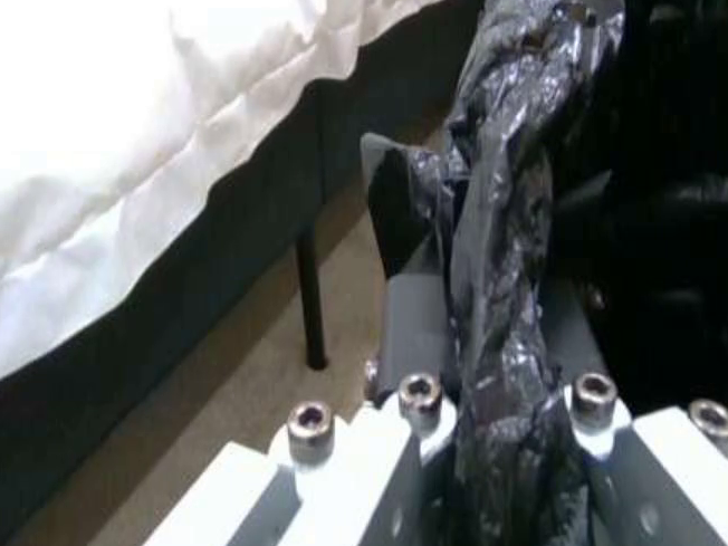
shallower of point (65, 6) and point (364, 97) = point (65, 6)
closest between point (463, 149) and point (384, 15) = point (463, 149)
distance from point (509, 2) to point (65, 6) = 23 centimeters
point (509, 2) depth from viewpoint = 12 centimeters
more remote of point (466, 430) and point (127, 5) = point (127, 5)
